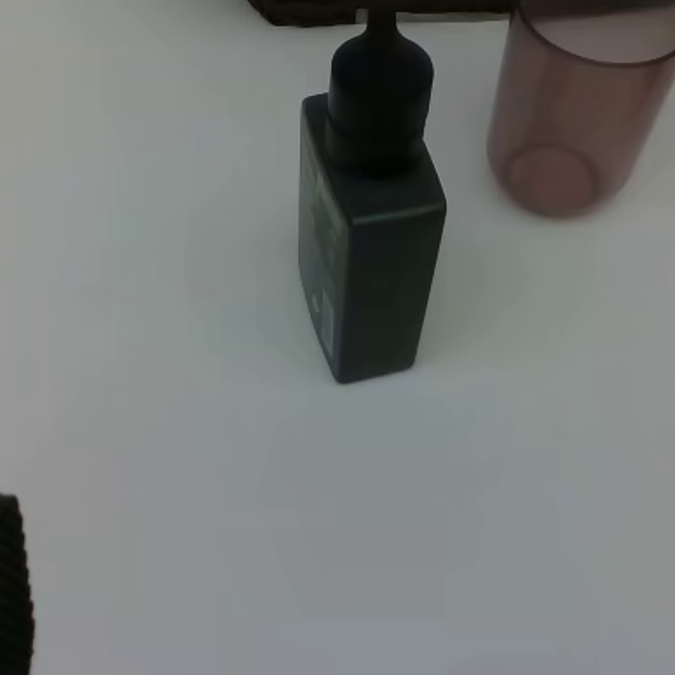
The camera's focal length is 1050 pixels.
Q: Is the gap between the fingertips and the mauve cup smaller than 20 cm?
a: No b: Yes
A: a
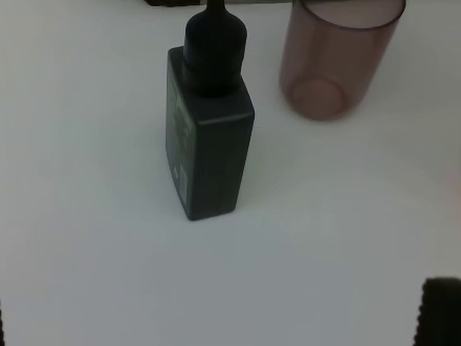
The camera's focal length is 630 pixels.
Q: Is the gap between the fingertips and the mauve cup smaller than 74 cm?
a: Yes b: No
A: a
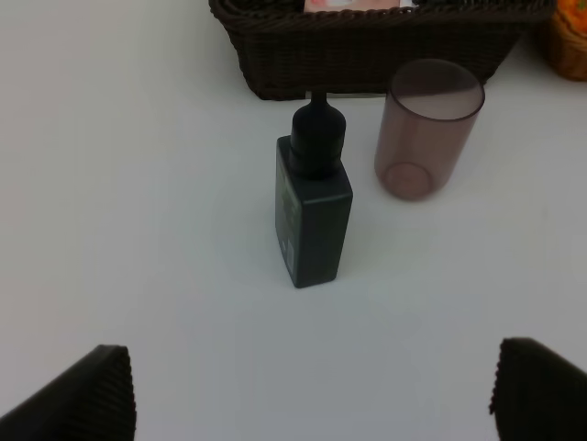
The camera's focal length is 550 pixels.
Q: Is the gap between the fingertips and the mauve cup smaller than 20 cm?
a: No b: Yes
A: a
